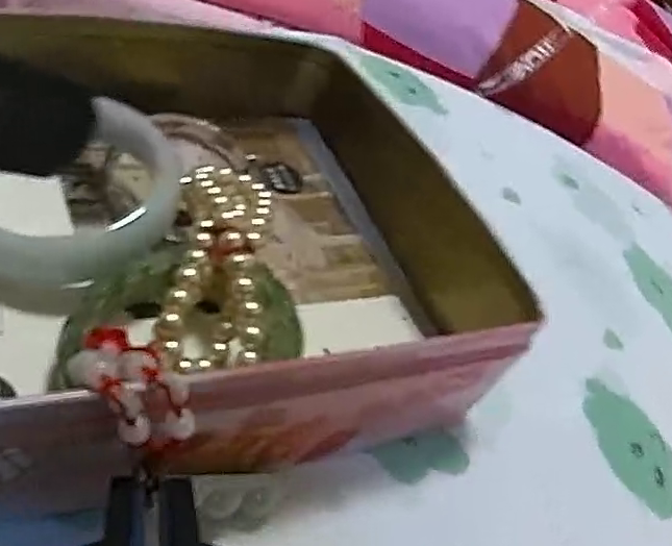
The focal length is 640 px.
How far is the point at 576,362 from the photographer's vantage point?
0.248 metres

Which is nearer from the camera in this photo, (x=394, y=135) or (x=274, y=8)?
(x=394, y=135)

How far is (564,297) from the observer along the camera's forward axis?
276 mm

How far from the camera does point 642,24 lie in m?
1.101

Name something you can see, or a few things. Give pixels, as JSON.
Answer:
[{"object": "red-and-white bead string", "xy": [142, 386]}]

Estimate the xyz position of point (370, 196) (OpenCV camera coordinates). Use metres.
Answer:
(0.014, -0.029, 0.248)

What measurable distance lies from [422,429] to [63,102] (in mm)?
138

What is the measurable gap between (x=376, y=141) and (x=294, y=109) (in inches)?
2.05

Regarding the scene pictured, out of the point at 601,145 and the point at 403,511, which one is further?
the point at 601,145

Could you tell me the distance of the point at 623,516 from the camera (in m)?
0.200

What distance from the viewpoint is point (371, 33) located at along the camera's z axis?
30.64 inches

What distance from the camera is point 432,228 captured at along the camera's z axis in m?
0.220

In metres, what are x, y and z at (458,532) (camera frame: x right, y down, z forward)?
(0.038, 0.071, 0.170)

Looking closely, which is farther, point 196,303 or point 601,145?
point 601,145

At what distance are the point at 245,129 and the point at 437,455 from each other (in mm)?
152

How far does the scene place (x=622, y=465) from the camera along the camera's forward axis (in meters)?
0.217

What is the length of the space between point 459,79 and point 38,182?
2.320 feet

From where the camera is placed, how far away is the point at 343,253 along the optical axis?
9.08 inches
